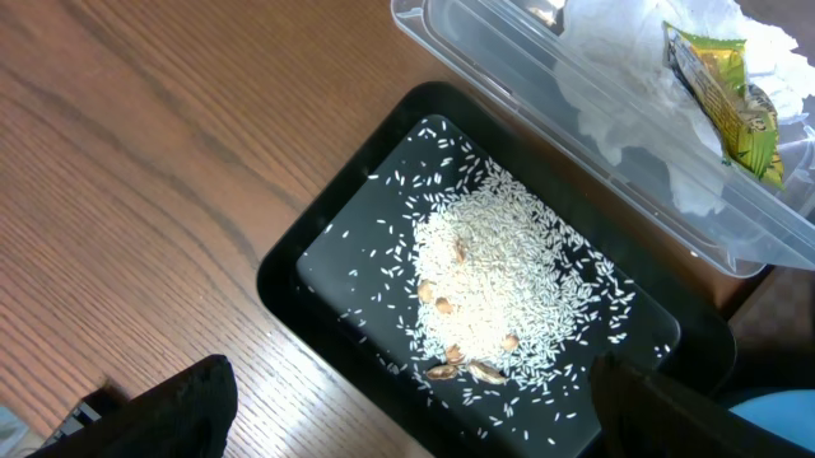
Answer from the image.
Q1. How far is it from the fingertips to the rice at x=479, y=333 (cm)? Answer in JSON.
A1. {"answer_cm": 21.4}

